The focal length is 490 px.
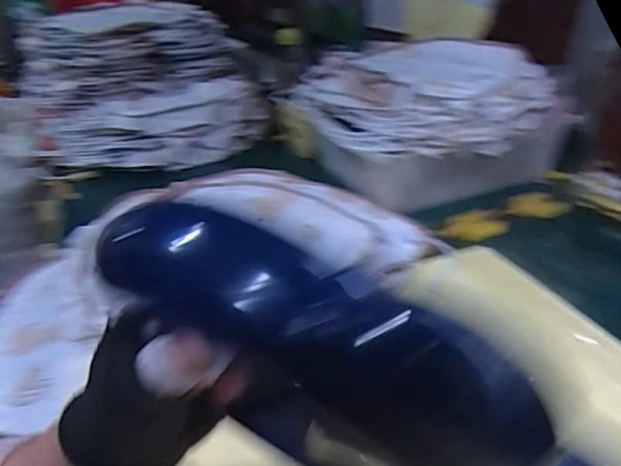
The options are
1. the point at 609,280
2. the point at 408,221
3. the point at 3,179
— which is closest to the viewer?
the point at 609,280

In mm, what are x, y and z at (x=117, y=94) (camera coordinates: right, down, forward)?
(-471, -338, 1186)

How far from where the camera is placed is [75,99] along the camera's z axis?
3.929 ft

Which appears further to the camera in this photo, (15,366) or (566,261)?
(566,261)

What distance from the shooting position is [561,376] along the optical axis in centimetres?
53.2

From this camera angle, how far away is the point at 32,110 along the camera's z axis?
131.5cm

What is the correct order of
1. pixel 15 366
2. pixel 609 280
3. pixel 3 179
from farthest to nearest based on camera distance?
pixel 3 179
pixel 609 280
pixel 15 366

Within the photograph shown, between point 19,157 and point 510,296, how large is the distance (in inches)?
40.60

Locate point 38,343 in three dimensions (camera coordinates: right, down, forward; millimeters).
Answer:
(-332, 135, 593)

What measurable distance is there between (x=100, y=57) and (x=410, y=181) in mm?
773

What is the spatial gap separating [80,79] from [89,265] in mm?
643

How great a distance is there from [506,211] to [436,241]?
0.542ft

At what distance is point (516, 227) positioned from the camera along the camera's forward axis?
0.798 metres

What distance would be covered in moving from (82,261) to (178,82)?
67.1cm

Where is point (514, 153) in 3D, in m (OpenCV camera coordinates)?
(0.352, -0.137, 0.839)

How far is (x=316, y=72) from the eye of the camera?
41.87 inches

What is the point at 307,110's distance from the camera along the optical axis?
1051 mm

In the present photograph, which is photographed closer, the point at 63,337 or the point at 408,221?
the point at 63,337

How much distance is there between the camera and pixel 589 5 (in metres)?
0.820

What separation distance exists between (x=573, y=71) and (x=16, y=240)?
1.273m

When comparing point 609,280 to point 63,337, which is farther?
point 609,280

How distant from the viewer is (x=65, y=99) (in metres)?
1.216

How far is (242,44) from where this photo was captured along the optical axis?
75.69 inches
